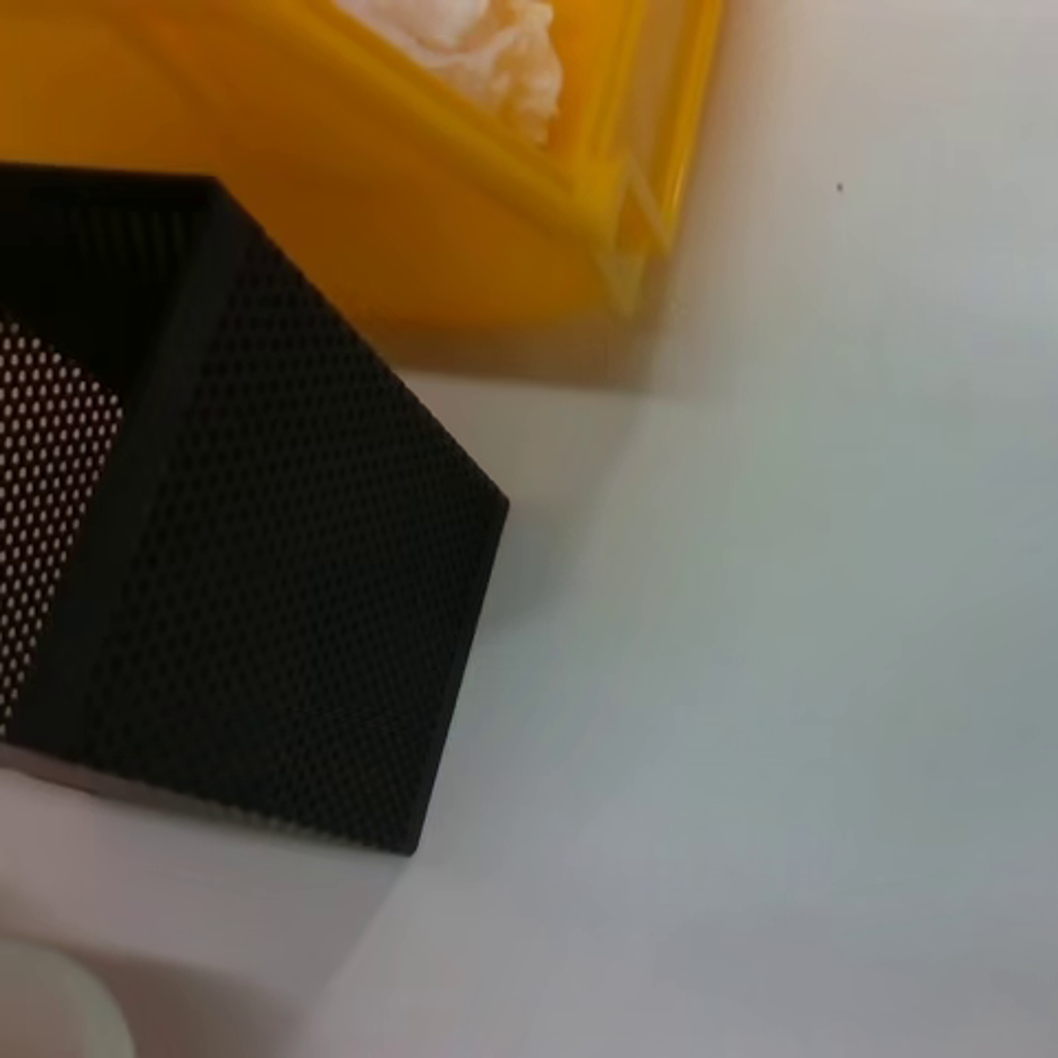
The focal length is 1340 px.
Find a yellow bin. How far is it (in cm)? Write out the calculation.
Position in the image: (413, 208)
Edges: (65, 164), (691, 164)
Size in the image = 691 - 65 = 626 px
Physical size ≈ 10.7 cm
Depth = focal length * physical size / size in the image = 1340 * 10.7 / 626 = 22.9 cm
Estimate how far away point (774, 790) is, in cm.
23.3
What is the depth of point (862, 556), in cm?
24.4
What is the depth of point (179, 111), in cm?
20.4
